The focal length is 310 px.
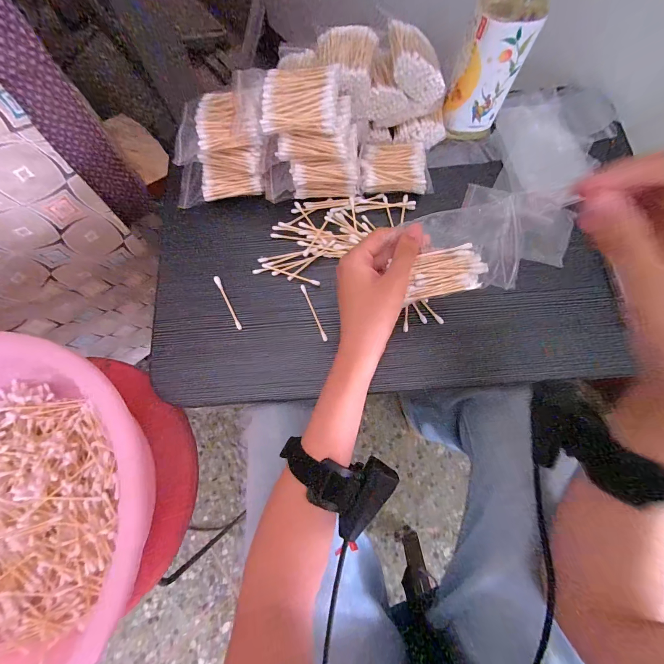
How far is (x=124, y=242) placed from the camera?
463 millimetres

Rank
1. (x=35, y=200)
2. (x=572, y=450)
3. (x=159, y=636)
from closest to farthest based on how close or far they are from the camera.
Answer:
(x=572, y=450)
(x=35, y=200)
(x=159, y=636)

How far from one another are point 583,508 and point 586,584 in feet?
0.193

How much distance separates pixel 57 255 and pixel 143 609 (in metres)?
0.762

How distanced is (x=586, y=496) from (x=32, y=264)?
65.2 centimetres

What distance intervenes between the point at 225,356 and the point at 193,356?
37mm

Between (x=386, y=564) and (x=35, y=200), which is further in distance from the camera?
(x=386, y=564)

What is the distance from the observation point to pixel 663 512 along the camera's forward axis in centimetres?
20.8

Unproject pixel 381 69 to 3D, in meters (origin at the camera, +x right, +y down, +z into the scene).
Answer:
(0.055, -0.290, 0.340)

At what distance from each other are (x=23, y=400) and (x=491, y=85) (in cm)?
61.6

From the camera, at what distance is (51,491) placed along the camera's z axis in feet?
1.024

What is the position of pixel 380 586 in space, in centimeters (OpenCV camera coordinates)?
(5.6, 29.8, 36.0)

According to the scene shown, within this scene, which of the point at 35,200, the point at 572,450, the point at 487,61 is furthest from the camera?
the point at 35,200

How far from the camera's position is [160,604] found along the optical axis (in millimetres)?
682

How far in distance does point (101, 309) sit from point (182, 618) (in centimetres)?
69.2

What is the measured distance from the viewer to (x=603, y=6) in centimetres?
35.2

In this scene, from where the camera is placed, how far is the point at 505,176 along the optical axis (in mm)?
370

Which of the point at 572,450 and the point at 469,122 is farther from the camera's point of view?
the point at 469,122

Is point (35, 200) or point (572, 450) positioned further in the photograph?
point (35, 200)

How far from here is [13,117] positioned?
29.4cm

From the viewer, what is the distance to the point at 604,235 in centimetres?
15.7

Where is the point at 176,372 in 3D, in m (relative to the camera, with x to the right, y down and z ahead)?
(-0.171, 0.045, 0.340)

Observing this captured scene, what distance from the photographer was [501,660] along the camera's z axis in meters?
0.308
